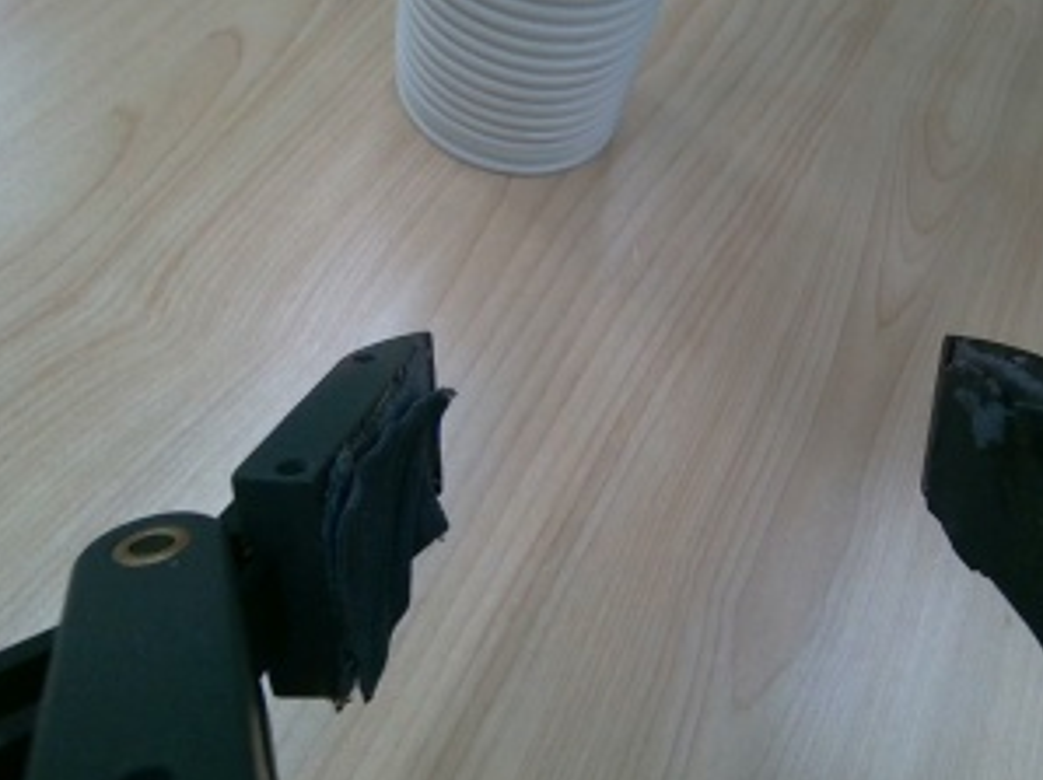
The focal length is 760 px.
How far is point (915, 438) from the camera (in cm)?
22.8
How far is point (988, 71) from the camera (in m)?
0.316
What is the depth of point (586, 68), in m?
0.202
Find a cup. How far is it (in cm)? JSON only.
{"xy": [523, 26], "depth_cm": 18.6}
